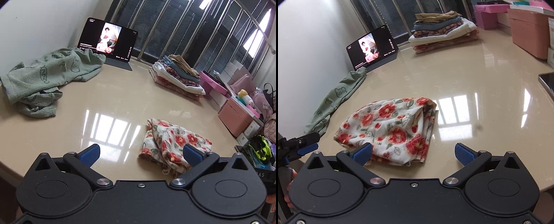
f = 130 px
Depth to the crumpled green garment located at column 44, row 77, please.
217 mm
Estimate the distance that separates the crumpled green garment located at column 44, row 77 and the tablet located at column 107, row 43.
452 mm
Distance of the tablet located at column 107, row 43 from the lens?
571 mm
How far is the spot at column 161, row 23 from where the picture was taken?
691 mm
what depth is the spot at column 35, row 91 at
178 mm
